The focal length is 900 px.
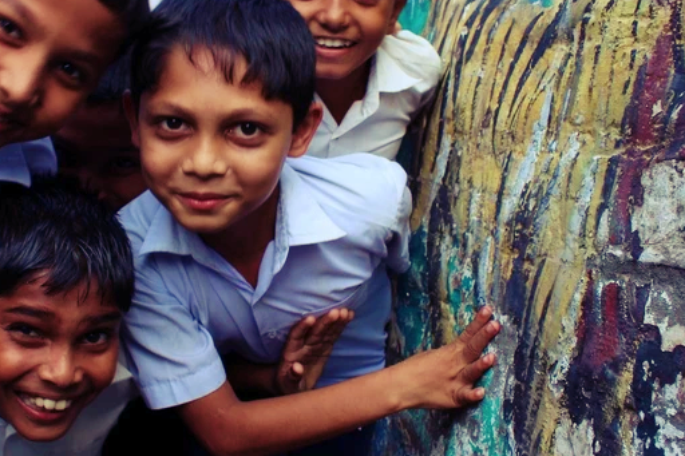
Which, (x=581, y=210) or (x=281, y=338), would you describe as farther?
(x=281, y=338)

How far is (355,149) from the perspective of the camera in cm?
222

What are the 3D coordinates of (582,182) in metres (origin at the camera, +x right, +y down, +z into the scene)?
(0.36, -0.07, 1.42)

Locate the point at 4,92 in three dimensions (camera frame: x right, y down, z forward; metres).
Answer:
(-0.62, -0.25, 1.60)

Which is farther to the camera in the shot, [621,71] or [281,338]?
[281,338]

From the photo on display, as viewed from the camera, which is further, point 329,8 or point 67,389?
point 329,8

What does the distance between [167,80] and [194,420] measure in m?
0.69

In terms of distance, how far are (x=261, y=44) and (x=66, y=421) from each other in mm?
861

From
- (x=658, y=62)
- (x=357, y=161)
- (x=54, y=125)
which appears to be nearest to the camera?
(x=658, y=62)

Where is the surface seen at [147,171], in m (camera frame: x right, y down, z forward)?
(-0.39, -0.11, 1.75)

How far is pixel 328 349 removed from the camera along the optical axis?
1.97 m

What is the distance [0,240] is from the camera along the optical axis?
1738mm

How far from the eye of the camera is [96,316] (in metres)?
1.78

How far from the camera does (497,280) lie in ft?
5.60

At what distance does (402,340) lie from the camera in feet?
7.31

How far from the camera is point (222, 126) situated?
1.72 meters

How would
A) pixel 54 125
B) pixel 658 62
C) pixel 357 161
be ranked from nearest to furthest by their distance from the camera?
pixel 658 62
pixel 54 125
pixel 357 161

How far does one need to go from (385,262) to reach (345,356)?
0.24 m

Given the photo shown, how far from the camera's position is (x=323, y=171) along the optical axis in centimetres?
198

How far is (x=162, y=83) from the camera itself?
173 cm

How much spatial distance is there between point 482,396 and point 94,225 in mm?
836

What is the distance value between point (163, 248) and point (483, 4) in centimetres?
85

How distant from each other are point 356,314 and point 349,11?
2.36ft
